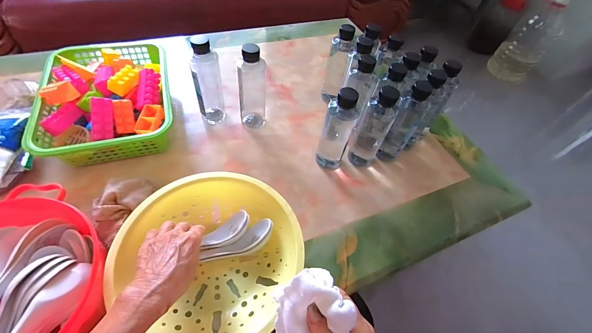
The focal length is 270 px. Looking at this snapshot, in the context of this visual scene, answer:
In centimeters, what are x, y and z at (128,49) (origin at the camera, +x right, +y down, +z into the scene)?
(-37.4, -26.1, 59.4)

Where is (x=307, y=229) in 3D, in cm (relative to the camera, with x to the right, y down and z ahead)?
(2.1, 11.1, 47.0)

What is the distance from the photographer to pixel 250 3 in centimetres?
117.8

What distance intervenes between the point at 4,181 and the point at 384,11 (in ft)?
5.15

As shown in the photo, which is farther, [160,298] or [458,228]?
[458,228]

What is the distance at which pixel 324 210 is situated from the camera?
1.588 ft

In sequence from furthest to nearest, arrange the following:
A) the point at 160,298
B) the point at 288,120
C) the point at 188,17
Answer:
the point at 188,17 → the point at 288,120 → the point at 160,298

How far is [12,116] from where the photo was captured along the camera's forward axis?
1.609ft

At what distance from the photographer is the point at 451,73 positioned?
0.50 metres

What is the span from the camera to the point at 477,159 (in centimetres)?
58.1

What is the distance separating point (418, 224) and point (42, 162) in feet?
2.29

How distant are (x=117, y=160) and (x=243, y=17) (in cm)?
95.1

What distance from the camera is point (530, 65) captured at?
141.6cm

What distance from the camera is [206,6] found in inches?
44.03

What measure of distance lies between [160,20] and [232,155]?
0.90 m

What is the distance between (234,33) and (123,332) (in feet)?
2.54

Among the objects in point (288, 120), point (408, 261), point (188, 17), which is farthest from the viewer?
point (188, 17)

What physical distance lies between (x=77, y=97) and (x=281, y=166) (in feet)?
1.28

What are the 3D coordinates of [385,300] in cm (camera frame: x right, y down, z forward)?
(41.7, 62.5, 124.4)

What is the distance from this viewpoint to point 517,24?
1.43 meters

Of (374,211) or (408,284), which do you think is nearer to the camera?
(374,211)

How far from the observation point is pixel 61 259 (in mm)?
331

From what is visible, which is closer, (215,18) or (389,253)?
(389,253)
